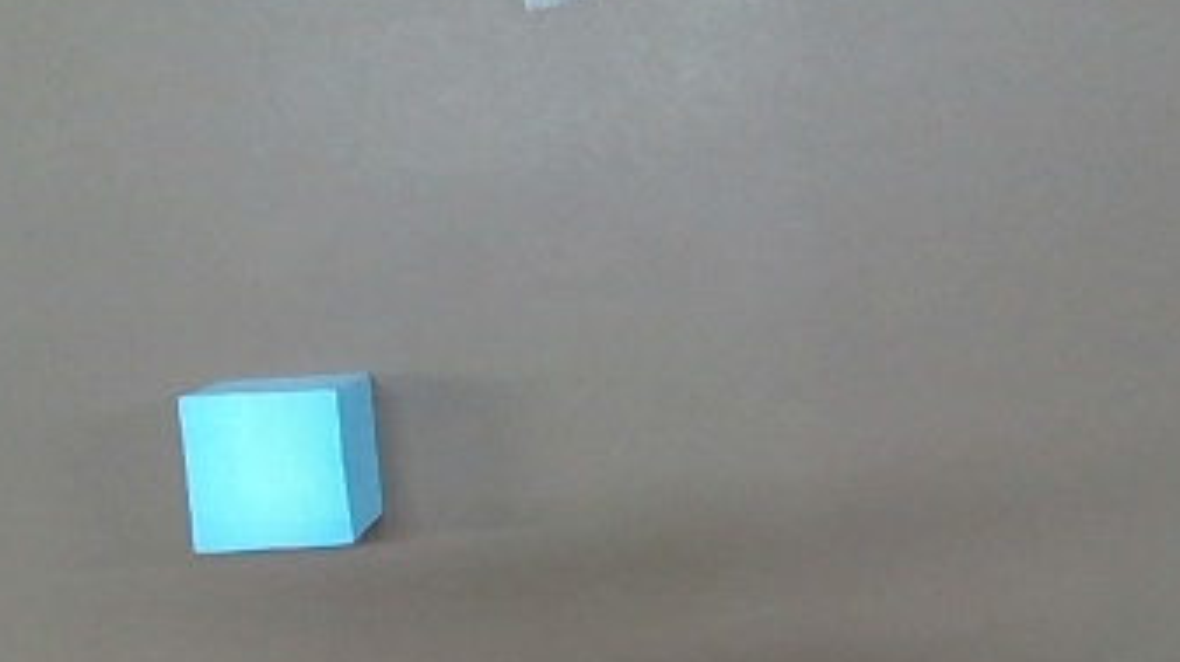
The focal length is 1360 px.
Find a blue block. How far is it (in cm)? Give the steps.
Location: (278, 453)
Opposite edges: (276, 378), (285, 549)
Size in pixels = √((285 − 276)² + (549 − 378)²) = 171 px
True size ≈ 6.4 cm
Depth = focal length × true size ÷ size in pixels = 1360 × 6.4 ÷ 171 = 50.9 cm
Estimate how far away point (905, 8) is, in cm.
52.0
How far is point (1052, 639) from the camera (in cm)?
56.4
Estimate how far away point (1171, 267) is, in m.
0.54
